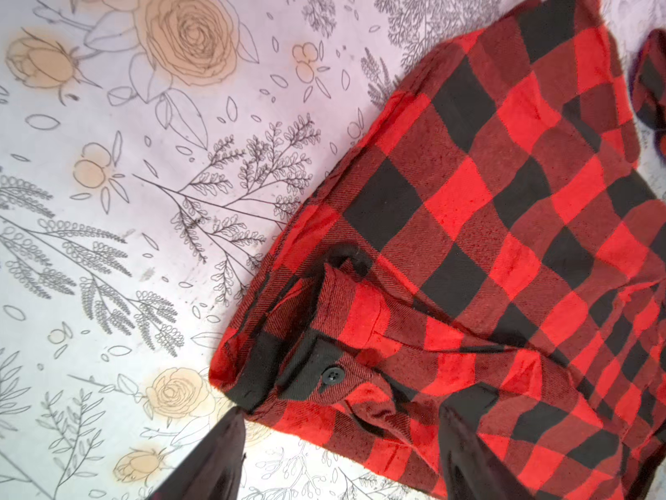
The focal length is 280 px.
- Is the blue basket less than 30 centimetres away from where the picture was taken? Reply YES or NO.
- I don't see a blue basket.
